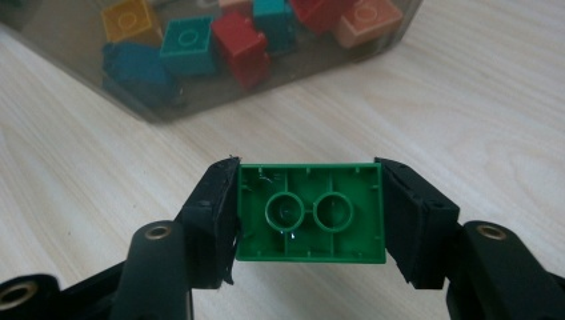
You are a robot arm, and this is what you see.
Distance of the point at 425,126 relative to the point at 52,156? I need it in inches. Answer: 9.6 in.
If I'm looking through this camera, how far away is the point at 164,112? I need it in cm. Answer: 17.8 cm.
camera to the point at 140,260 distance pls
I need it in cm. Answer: 5.8 cm.
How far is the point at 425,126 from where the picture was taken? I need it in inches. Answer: 6.8 in.
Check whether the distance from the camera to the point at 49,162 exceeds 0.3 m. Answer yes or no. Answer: No.
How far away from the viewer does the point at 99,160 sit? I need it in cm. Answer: 18.9 cm.
